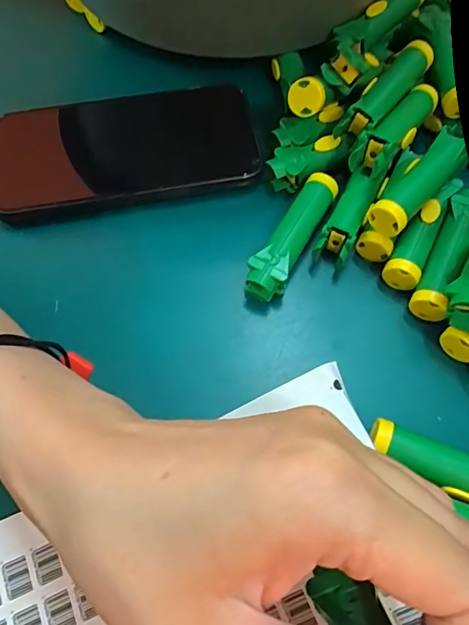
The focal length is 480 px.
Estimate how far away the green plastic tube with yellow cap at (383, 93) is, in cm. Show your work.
Endpoints: (425, 41), (336, 136)
Physical size ≈ 7.7 cm
Size in the image = √((425 - 336)² + (136 - 41)²) = 130 px
Depth = focal length · physical size / size in the image = 480 · 7.7 / 130 = 28.4 cm
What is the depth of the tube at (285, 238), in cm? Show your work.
Endpoints: (322, 173), (253, 299)
Physical size ≈ 8.1 cm
Size in the image = √((322 - 253)² + (299 - 173)²) = 144 px
Depth = focal length · physical size / size in the image = 480 · 8.1 / 144 = 27.0 cm
